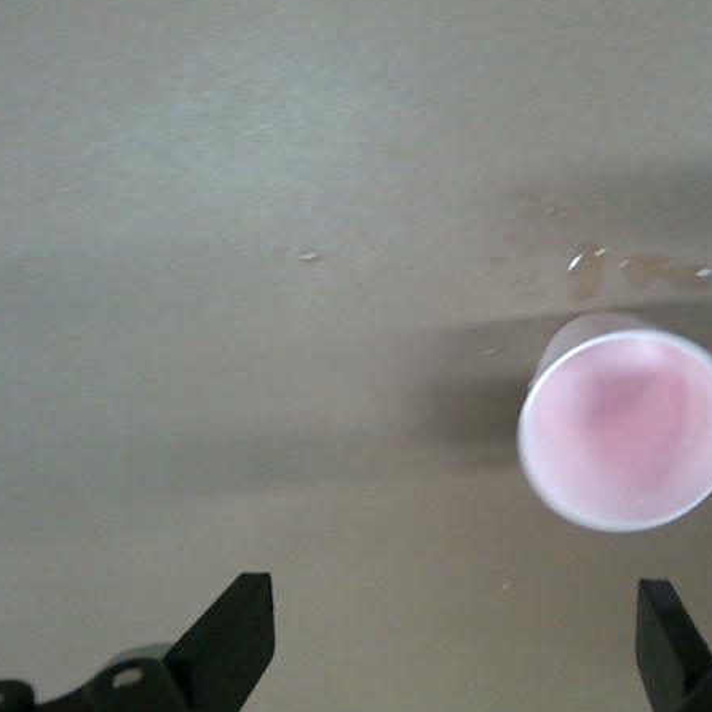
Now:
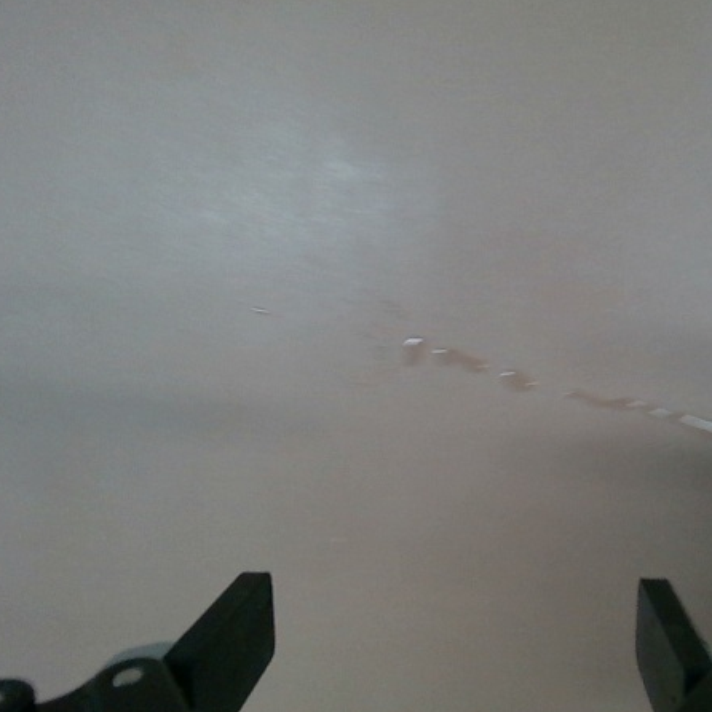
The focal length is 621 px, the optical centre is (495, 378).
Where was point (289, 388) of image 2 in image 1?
[385, 373]
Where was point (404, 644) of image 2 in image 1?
[622, 702]
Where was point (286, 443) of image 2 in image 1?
[397, 458]
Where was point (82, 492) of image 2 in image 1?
[110, 581]
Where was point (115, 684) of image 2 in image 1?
on the gripper
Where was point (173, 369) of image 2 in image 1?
[192, 378]
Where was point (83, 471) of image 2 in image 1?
[103, 552]
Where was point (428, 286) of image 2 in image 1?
[594, 152]
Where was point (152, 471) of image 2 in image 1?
[203, 535]
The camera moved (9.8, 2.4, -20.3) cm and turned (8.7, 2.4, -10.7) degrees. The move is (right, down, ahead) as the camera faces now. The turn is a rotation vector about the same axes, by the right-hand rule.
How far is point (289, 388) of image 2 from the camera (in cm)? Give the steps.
Match in image 1: (385, 373)
Lens distortion: small
Without the rotation = (385, 373) rotated by (-8.7, -2.4, 10.7) degrees = (351, 444)
Disparity in x = 351 - 289 = 62 px
Pixels from centre = 351 - 495 = -144 px
Depth = (focal length · move right - pixels from centre · move ahead) / disparity = (621 · 9.8 - (-144) · (-20.3)) / 62 = (6085.8 - 2923.2) / 62 = 3162.6 / 62 = 51.0 cm
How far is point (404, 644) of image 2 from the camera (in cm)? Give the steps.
Match in image 1: (622, 702)
Lens distortion: small
Without the rotation = (622, 702) rotated by (-8.7, -2.4, 10.7) degrees = (529, 849)
Disparity in y = 849 - 644 = 205 px
Pixels from centre = 849 - 378 = 471 px
Depth = (focal length · move down - pixels from centre · move ahead) / disparity = (621 · 2.4 - 471 · (-20.3)) / 205 = (1490.4 - (-9561.3)) / 205 = 11051.7 / 205 = 53.9 cm
